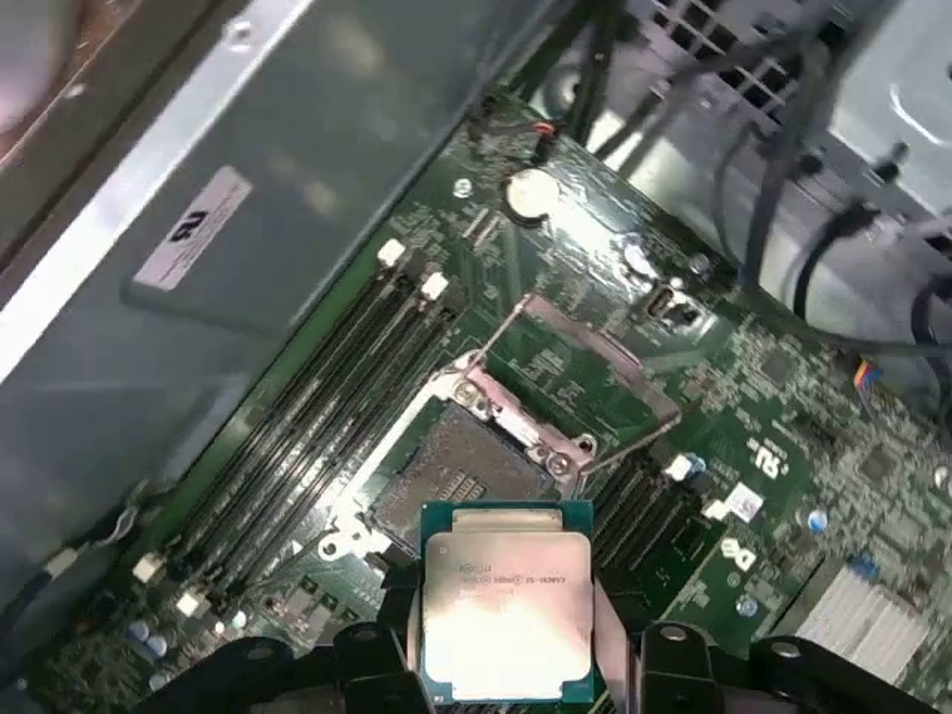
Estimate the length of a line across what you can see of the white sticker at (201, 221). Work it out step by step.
True size ≈ 3.0 cm
Edges: (151, 286), (238, 175)
Size in pixels = sqrt((238 - 151)^2 + (286 - 175)^2) = 141 px
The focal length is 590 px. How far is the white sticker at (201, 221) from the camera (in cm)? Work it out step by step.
Depth = focal length * true size / size in pixels = 590 * 3.0 / 141 = 12.6 cm
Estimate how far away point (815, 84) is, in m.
0.165
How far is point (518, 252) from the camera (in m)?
0.239
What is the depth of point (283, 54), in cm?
9.5
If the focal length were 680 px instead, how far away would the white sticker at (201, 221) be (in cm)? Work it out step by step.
Depth = focal length * true size / size in pixels = 680 * 3.0 / 141 = 14.5 cm
